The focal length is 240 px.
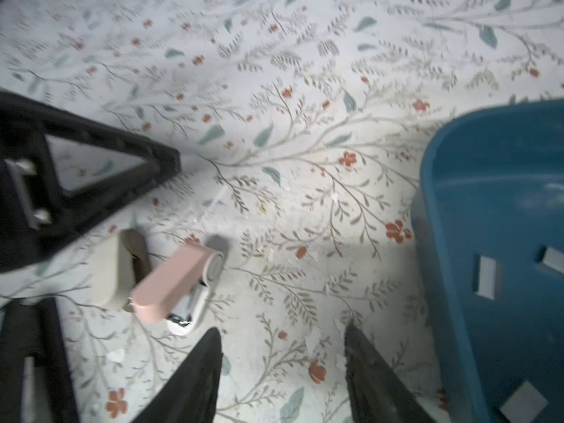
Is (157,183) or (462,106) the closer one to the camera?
(157,183)

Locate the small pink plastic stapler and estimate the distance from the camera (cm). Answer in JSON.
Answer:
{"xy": [174, 282], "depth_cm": 16.1}

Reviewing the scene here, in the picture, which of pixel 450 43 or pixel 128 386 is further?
pixel 450 43

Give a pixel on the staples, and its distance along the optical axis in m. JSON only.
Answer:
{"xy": [486, 275], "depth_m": 0.166}

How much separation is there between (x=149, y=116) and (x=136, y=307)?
0.231 m

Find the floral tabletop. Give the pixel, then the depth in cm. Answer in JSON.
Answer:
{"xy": [324, 109], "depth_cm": 24.9}

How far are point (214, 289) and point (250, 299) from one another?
0.108 feet

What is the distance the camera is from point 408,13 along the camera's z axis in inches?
10.98

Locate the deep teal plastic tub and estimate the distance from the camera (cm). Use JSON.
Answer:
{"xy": [507, 153], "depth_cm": 16.8}

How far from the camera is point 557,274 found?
15.9 cm

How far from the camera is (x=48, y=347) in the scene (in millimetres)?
202

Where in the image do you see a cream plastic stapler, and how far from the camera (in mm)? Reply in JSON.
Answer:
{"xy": [115, 270], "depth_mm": 183}

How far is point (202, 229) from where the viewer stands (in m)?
0.224

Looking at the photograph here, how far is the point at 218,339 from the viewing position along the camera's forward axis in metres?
0.096

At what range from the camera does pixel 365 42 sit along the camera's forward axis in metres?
0.274

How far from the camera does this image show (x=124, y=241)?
0.205 meters

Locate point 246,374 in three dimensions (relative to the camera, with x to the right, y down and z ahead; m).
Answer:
(-0.026, 0.111, 0.176)

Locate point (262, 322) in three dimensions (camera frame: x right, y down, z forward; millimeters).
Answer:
(-16, 81, 187)

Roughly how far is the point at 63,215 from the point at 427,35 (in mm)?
359

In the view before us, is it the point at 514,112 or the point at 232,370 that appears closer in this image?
the point at 514,112

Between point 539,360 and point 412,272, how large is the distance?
8.0 centimetres

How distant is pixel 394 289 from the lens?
0.178 meters
